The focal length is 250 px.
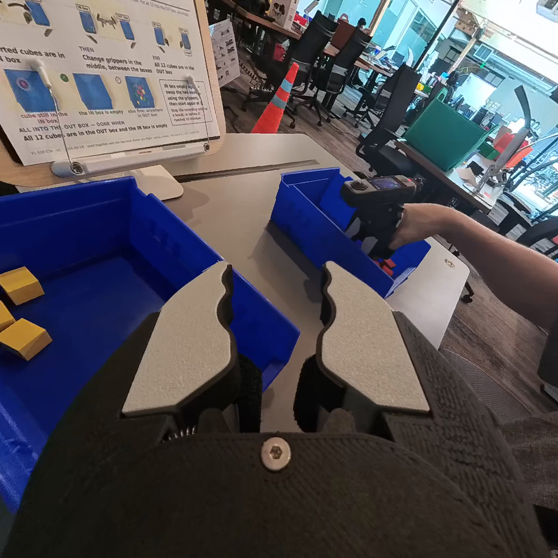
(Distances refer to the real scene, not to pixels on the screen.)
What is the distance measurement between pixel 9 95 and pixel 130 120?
11.0 cm

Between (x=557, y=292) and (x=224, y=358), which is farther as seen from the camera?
(x=557, y=292)

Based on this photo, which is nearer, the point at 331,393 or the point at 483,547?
the point at 483,547

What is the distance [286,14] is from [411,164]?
1.84 metres

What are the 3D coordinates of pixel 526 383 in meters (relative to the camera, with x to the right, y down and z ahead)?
(1.748, 0.745, 1.758)

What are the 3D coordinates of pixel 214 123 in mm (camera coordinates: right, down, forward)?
(-110, -261, 424)

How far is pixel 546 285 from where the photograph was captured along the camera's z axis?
37.4cm

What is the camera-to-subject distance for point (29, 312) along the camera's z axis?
0.27m

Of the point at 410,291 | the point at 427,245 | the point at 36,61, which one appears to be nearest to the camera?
the point at 36,61

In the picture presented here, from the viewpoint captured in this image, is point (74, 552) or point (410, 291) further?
point (410, 291)

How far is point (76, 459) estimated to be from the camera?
5.1 centimetres

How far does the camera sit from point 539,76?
4364mm

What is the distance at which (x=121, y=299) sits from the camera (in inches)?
12.29

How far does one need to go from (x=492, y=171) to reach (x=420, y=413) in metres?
2.07

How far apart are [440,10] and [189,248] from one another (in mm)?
7433

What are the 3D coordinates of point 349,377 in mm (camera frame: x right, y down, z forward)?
(19, 27, 68)

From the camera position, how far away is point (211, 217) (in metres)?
0.48

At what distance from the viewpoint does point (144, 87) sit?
32.5 cm

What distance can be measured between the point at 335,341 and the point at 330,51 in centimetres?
414.1

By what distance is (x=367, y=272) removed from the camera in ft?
1.37

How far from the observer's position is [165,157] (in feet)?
1.13

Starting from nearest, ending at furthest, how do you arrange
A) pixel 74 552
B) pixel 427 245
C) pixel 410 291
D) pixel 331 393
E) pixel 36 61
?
pixel 74 552 < pixel 331 393 < pixel 36 61 < pixel 427 245 < pixel 410 291

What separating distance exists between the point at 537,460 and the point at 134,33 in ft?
2.19
